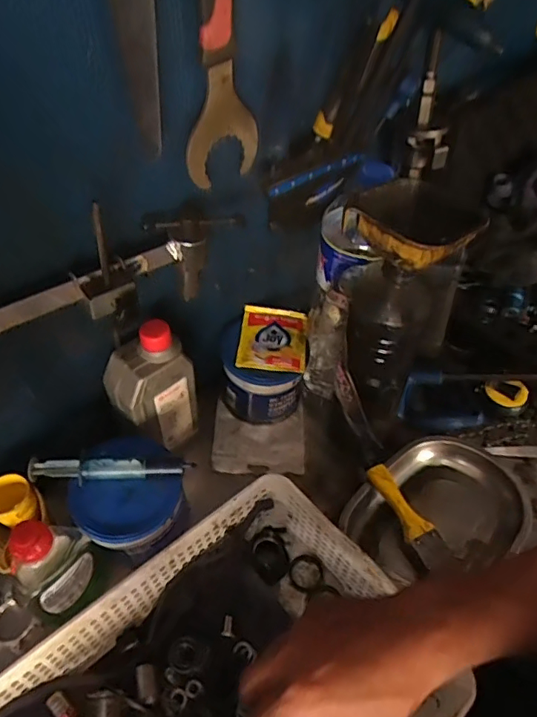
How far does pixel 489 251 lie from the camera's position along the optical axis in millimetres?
694

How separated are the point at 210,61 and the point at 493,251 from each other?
1.498ft

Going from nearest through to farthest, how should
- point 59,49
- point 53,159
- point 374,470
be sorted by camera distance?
point 59,49, point 53,159, point 374,470

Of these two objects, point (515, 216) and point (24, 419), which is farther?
point (515, 216)

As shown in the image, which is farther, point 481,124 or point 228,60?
point 481,124

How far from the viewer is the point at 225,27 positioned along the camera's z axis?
0.39 m

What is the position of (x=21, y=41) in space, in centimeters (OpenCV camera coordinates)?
(-17.2, -22.0, 36.2)

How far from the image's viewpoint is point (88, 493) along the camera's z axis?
1.587ft

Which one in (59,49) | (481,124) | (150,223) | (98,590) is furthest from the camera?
(481,124)

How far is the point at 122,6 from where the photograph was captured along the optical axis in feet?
1.13

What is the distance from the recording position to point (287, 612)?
496 mm

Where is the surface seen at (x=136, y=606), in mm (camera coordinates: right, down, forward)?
(-119, 224, 472)

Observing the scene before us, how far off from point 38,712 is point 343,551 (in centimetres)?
28.4

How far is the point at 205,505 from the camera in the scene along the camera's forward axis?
58.7 cm

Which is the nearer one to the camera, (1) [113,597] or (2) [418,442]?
(1) [113,597]

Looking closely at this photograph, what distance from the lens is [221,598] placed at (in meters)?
0.49

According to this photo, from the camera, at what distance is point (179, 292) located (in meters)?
0.53

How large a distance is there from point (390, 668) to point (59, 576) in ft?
0.92

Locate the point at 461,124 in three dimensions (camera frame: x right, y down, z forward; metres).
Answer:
(0.236, -0.286, 0.636)

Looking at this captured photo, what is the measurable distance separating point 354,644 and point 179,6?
45.9 cm

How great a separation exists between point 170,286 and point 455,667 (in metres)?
0.39

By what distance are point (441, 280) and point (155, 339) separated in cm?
35.6

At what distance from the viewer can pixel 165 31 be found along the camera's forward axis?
38.9cm
